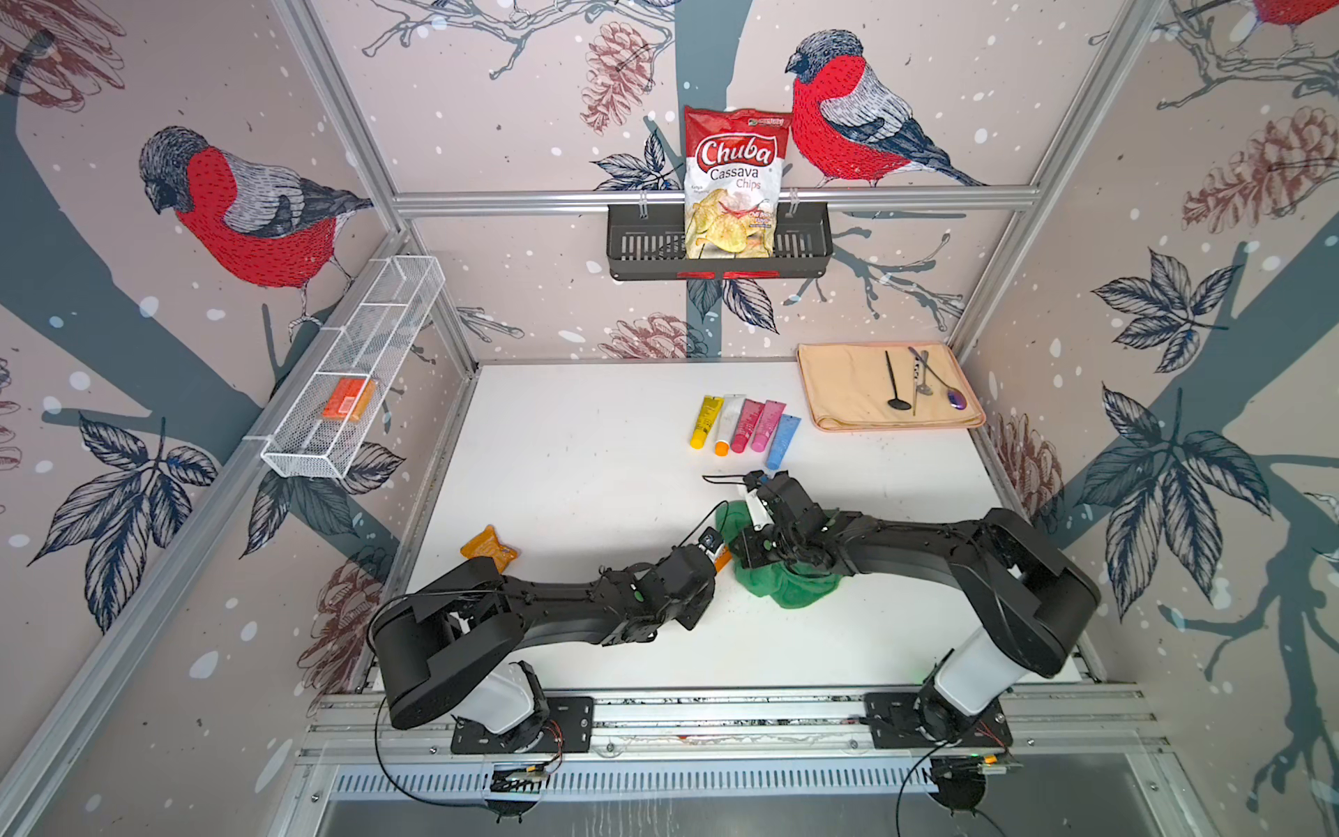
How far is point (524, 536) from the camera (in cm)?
95.9
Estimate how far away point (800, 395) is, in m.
1.168
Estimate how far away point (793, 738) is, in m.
0.740
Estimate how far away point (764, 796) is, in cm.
69.8
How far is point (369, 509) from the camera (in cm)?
89.6
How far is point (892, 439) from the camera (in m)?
1.090
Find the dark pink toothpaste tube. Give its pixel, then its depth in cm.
(751, 410), 112.4 cm
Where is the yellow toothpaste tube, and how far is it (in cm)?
(710, 408), 112.7 cm
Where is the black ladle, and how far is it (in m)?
(897, 403), 1.135 m
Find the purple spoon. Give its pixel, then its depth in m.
(957, 401), 1.148 m
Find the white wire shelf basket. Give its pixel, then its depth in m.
(395, 299), 0.914 m
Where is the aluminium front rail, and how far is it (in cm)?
(1048, 720), 76.0 cm
